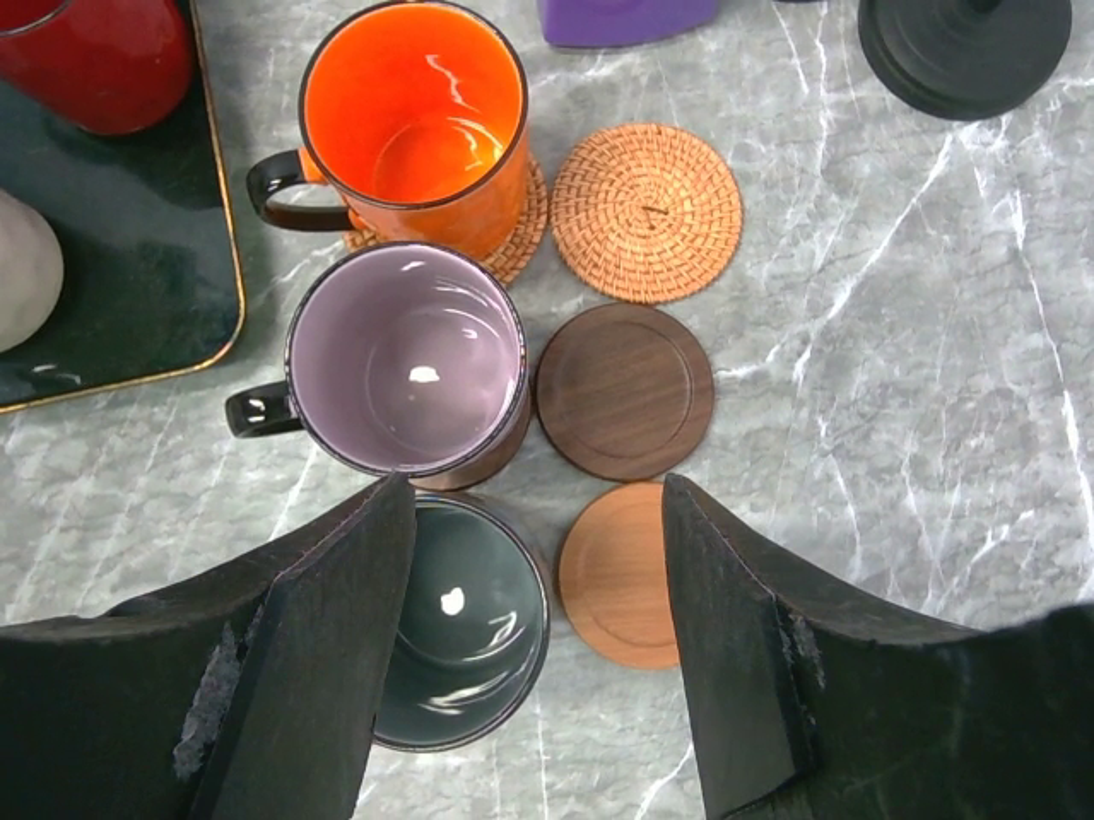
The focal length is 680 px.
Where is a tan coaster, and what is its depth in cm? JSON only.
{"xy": [619, 571], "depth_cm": 32.7}
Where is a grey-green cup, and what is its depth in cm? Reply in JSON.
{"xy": [462, 624], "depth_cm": 31.8}
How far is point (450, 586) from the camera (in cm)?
32.0
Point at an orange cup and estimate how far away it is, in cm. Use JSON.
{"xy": [417, 123], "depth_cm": 33.4}
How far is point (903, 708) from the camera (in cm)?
4.9
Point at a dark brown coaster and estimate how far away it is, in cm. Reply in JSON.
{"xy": [624, 390], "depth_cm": 33.7}
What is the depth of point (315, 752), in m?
0.092
